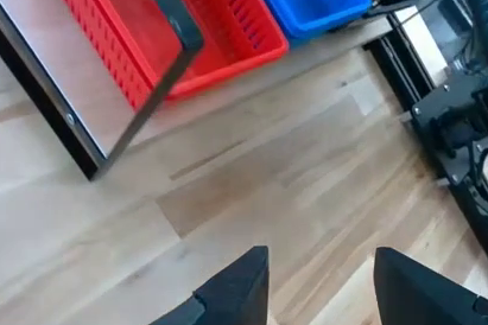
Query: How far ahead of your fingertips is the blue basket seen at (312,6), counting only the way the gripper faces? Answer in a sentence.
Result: The forward offset of the blue basket seen at (312,6) from the gripper's fingertips along the gripper's axis is 32.9 centimetres.
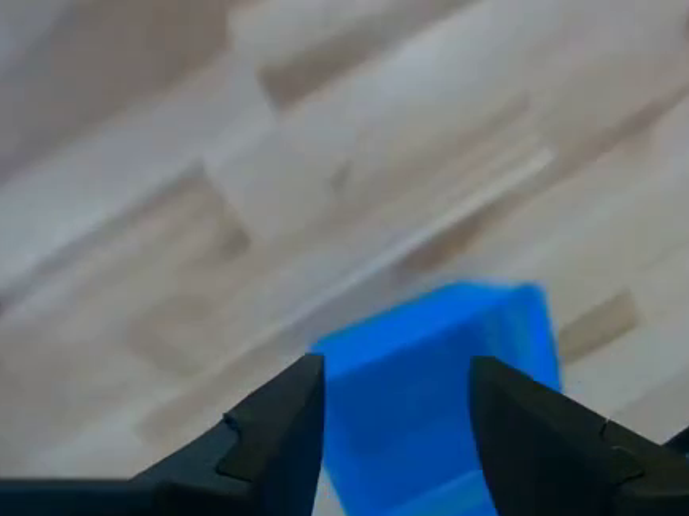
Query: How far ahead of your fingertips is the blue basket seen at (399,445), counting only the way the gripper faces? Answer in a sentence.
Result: The forward offset of the blue basket seen at (399,445) from the gripper's fingertips along the gripper's axis is 15.0 centimetres.
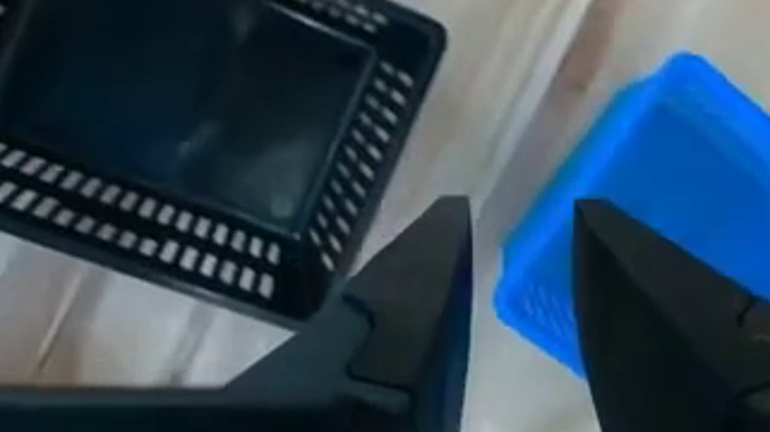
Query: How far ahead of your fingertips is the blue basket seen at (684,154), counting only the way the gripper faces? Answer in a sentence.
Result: The forward offset of the blue basket seen at (684,154) from the gripper's fingertips along the gripper's axis is 20.9 centimetres.
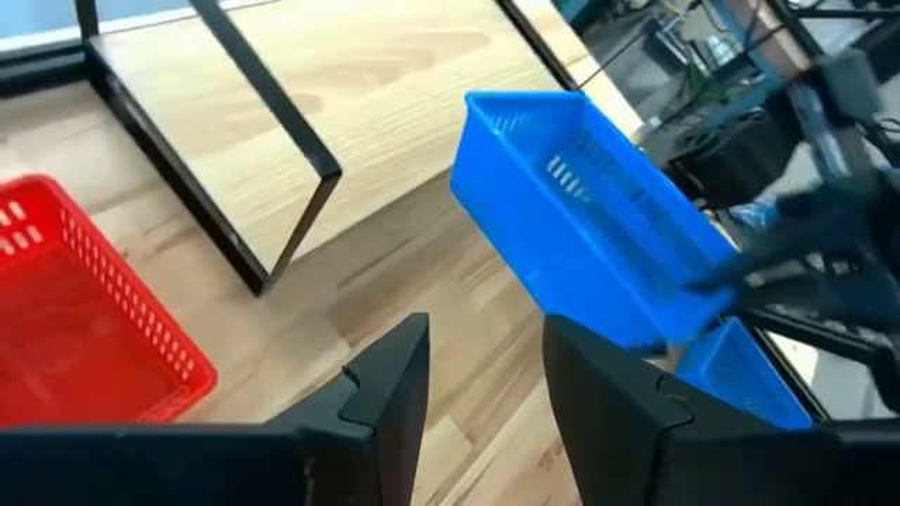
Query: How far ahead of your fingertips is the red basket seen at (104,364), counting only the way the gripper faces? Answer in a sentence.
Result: The forward offset of the red basket seen at (104,364) from the gripper's fingertips along the gripper's axis is 14.0 centimetres.
